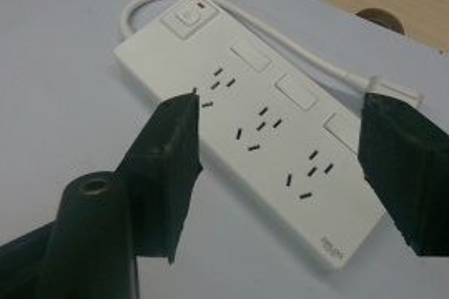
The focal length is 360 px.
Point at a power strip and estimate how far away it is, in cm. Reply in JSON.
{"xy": [278, 130], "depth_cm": 23.9}
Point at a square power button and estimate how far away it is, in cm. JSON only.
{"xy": [190, 14], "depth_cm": 27.8}
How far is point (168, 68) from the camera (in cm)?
25.9
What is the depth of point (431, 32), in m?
0.334
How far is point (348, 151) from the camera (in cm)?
23.2
